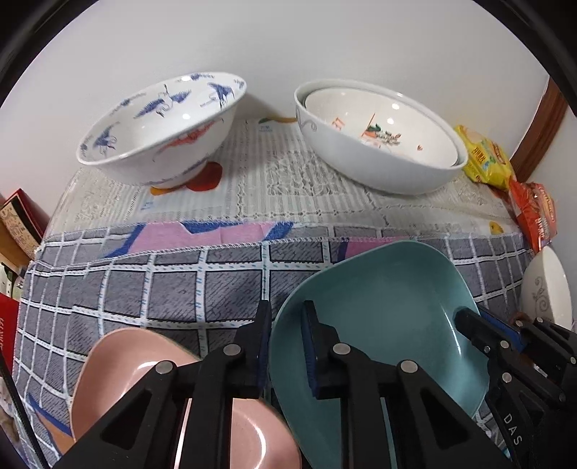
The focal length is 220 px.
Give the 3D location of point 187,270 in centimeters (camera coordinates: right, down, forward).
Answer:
(-6.6, 1.3, 14.0)

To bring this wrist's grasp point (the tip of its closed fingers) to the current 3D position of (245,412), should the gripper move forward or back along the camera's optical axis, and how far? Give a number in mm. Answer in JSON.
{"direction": "back", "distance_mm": 42}

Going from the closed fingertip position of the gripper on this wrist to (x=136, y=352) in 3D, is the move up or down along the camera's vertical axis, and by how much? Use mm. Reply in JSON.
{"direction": "down", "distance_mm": 28}

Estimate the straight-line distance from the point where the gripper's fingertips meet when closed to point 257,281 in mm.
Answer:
26

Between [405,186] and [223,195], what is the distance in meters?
0.166

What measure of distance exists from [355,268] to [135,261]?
0.159 meters

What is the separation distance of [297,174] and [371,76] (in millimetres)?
206

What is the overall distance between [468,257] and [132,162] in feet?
1.008

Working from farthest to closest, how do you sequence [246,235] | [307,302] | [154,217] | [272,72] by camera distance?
[272,72] → [154,217] → [246,235] → [307,302]

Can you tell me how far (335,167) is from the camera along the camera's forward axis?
19.3cm

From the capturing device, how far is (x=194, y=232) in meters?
0.164

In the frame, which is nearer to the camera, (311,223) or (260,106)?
(311,223)

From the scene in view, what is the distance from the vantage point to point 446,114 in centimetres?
26.4

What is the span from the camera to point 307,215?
190 mm

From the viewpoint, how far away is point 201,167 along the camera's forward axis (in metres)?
0.208

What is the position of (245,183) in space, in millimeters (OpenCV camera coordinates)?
(-39, -66, 207)

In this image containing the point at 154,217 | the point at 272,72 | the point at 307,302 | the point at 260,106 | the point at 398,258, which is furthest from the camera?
the point at 260,106

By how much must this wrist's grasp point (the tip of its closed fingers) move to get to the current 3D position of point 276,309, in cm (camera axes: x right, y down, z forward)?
(-0.5, 0.3, 0.9)

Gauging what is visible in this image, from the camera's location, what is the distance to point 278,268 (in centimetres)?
14.4

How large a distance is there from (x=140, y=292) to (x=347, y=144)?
18.6cm

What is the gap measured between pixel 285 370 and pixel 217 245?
0.095 m

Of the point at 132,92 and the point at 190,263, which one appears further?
the point at 132,92

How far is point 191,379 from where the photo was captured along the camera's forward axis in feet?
0.212

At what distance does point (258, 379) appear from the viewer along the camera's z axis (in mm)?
67

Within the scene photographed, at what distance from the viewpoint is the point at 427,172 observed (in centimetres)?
14.2

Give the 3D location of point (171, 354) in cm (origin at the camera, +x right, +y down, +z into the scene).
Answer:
(-6.2, 5.7, 10.1)
